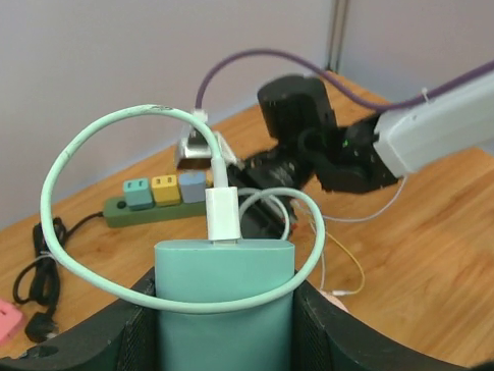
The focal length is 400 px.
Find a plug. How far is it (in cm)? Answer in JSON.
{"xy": [42, 327], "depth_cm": 52.8}
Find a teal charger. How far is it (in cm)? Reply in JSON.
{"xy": [234, 350], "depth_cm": 11.1}
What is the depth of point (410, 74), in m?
0.853
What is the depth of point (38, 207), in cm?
71.4
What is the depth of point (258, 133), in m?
0.819
